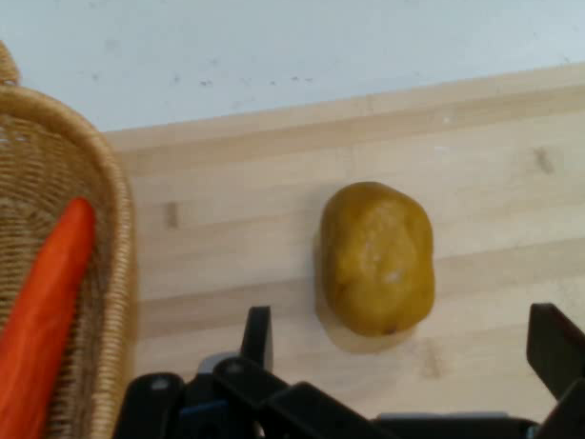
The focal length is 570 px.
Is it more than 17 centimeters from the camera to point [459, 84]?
yes
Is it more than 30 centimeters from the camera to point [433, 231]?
yes
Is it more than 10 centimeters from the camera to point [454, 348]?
yes
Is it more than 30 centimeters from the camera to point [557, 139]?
yes
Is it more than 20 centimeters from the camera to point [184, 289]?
yes
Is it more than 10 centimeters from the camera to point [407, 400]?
yes
